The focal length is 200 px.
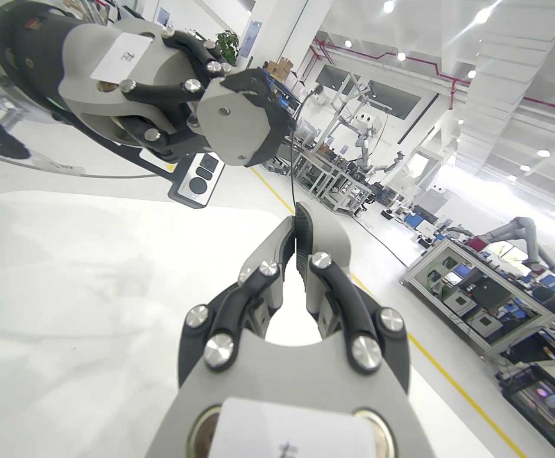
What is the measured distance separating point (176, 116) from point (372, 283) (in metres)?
2.62

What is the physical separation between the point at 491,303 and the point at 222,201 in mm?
3539

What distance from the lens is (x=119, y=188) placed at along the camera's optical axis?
4.420 ft

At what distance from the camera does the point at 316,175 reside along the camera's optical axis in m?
4.36

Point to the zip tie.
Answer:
(292, 173)

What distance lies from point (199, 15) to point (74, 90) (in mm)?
7345

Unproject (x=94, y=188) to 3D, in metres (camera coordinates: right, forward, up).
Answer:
(-1.273, 1.234, 0.165)

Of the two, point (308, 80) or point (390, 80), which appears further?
point (308, 80)

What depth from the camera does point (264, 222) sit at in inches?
25.73

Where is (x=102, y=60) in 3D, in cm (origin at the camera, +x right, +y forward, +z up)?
(-11.2, 11.2, 9.0)

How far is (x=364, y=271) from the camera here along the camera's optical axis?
2531 millimetres

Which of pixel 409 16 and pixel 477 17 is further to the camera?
pixel 409 16

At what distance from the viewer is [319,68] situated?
632.1 centimetres

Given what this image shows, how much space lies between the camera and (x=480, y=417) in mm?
1471

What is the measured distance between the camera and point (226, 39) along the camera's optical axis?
452.7cm

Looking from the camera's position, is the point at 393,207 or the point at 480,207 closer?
the point at 480,207

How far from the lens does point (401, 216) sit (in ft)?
20.97

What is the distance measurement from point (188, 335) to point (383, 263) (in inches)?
140.16
